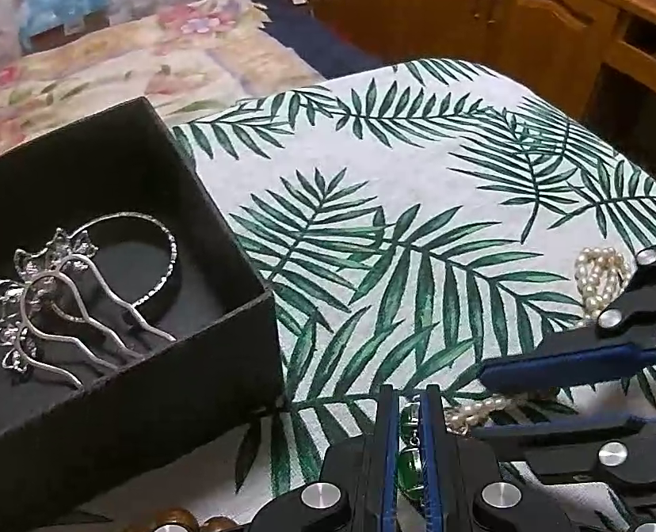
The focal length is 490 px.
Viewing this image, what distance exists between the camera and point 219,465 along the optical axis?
150mm

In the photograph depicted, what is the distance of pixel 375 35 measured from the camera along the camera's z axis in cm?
165.1

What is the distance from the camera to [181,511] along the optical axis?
0.137 meters

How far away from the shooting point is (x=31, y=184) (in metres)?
0.180

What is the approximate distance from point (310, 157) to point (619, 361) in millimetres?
185

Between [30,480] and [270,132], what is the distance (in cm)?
22.0

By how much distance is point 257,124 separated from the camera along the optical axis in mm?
280

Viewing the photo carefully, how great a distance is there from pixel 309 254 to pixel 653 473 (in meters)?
0.158

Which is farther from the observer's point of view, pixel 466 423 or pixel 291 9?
pixel 291 9

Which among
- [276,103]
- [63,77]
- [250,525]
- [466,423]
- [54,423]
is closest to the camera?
[250,525]

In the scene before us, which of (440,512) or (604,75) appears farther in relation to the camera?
(604,75)

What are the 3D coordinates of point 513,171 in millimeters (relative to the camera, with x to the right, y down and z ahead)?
(103, -54, 258)

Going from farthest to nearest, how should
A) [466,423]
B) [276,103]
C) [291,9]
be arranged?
[291,9], [276,103], [466,423]

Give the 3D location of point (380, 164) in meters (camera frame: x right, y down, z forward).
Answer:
(0.027, -0.054, 0.256)

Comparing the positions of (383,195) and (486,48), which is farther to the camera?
(486,48)

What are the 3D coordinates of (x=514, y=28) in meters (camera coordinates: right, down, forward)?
(0.479, -0.652, 1.136)

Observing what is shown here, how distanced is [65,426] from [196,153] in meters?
0.184

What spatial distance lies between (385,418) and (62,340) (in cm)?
13.0

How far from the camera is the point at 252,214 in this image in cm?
22.8

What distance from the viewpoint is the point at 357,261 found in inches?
8.26

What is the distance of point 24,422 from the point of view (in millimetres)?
97

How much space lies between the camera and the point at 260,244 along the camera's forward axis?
21.6 cm

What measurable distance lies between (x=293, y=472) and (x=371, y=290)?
8.2cm
